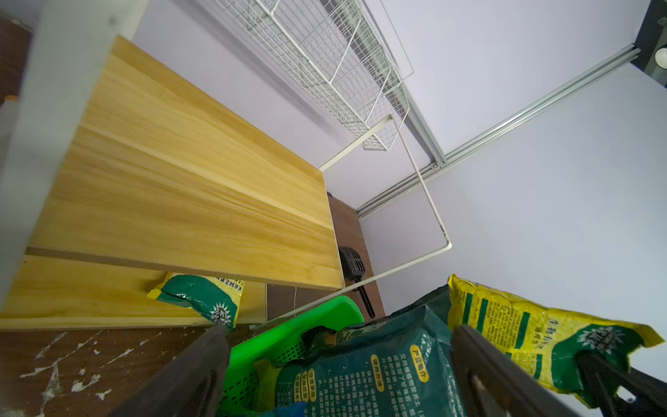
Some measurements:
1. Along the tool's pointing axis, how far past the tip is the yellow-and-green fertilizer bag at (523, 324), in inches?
2.9 in
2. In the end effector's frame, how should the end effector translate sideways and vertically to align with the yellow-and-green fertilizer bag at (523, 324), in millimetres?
161 mm to the right, 89 mm down
